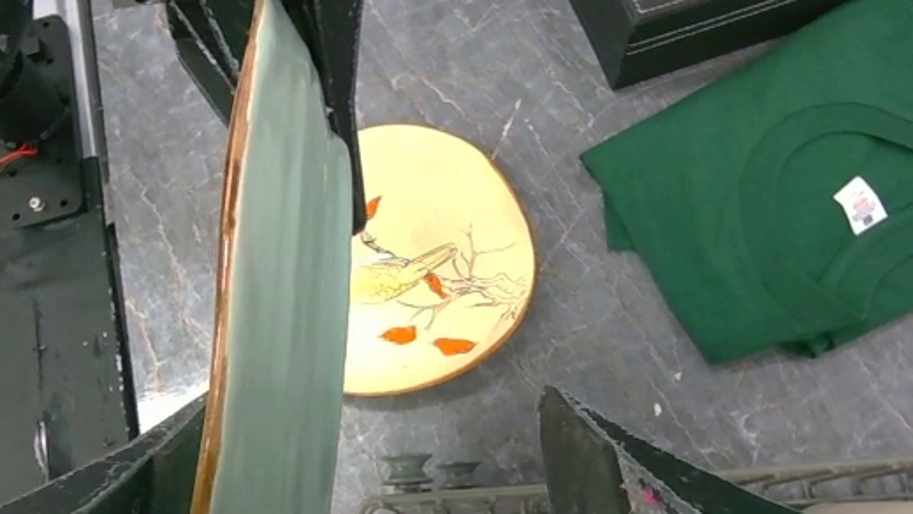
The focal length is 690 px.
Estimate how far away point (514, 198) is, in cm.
47.8
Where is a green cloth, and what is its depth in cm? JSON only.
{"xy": [722, 189], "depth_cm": 46.8}
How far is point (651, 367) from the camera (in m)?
0.463
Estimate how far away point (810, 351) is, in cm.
44.2
